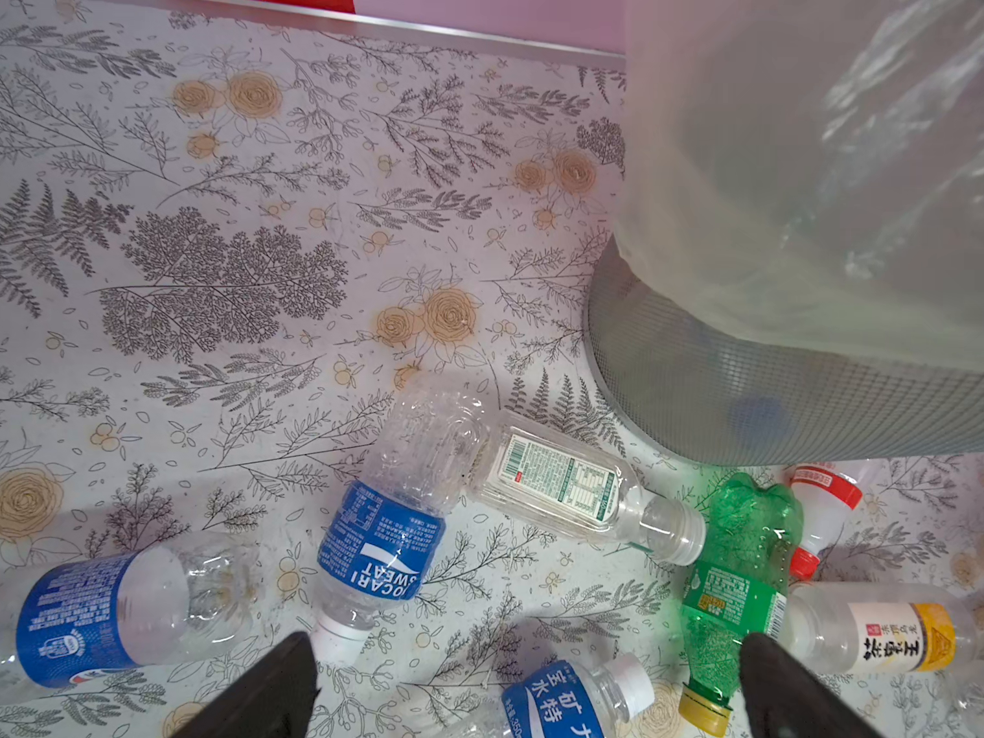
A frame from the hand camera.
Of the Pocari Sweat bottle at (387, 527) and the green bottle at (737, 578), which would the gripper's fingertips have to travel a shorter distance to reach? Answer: the Pocari Sweat bottle
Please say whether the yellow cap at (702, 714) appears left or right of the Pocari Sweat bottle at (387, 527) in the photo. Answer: right
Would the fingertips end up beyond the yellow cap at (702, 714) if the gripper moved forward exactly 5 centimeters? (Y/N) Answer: N
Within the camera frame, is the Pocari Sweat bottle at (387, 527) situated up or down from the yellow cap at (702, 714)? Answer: up
